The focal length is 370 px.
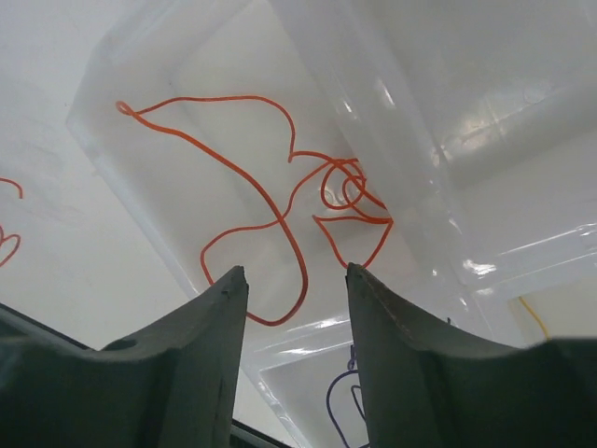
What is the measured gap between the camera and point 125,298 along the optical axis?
0.317 meters

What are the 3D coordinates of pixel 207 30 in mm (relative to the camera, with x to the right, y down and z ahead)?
(-50, -109, 198)

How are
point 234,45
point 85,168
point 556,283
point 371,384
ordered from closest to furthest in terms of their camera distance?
point 371,384, point 556,283, point 234,45, point 85,168

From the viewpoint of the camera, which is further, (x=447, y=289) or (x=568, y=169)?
(x=568, y=169)

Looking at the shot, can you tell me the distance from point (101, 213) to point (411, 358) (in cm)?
28.4

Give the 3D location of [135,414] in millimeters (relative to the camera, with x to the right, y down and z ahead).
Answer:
(-25, 29, 56)

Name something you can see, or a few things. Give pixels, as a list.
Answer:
- thin yellow-tan strand [534, 315]
- dark blue wire [328, 399]

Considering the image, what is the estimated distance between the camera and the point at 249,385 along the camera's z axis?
31.5cm

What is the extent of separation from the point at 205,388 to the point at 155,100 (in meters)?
0.178

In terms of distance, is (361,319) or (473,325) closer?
(361,319)

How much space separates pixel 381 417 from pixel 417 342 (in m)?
0.032

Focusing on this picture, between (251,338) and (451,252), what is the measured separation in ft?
0.348

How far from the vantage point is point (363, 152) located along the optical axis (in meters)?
0.129

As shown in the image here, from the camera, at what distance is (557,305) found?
20.5 cm

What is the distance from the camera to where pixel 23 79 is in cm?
25.6

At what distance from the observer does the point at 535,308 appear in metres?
0.209

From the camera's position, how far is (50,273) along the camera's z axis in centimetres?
33.3

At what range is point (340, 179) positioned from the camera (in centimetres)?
21.6
